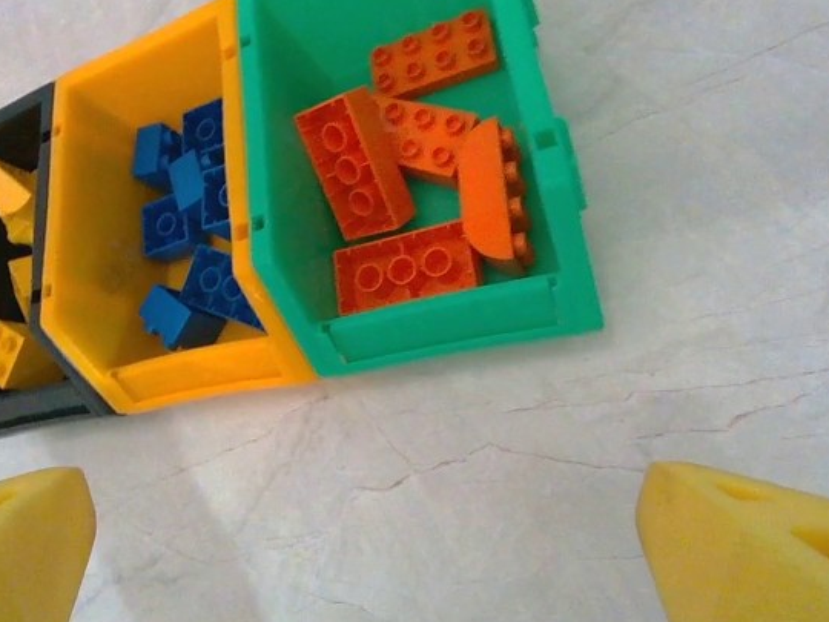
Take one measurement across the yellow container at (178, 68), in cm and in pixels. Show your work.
True size ≈ 18.1 cm
Edges: (114, 52), (189, 400)
Size in pixels = √((189 − 114)² + (400 − 52)²) = 356 px
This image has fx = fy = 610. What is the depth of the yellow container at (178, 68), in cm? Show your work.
Distance from the camera = focal length × true size ÷ size in pixels = 610 × 18.1 ÷ 356 = 31.0 cm
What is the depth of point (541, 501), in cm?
24.2
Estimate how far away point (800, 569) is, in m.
0.061
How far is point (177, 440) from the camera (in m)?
0.331
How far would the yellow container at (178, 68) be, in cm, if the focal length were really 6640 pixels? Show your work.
Distance from the camera = focal length × true size ÷ size in pixels = 6640 × 18.1 ÷ 356 = 337.6 cm
